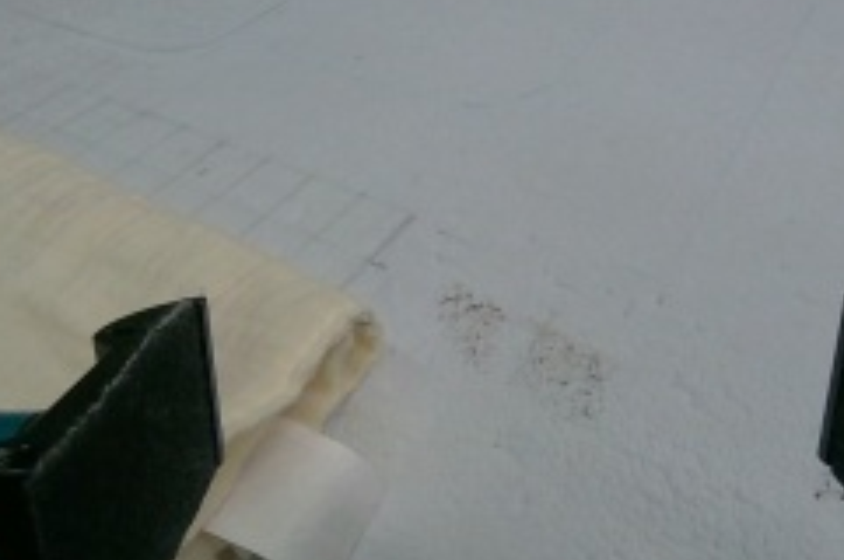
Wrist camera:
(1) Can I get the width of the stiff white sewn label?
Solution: about 27 mm
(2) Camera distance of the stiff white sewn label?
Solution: about 157 mm
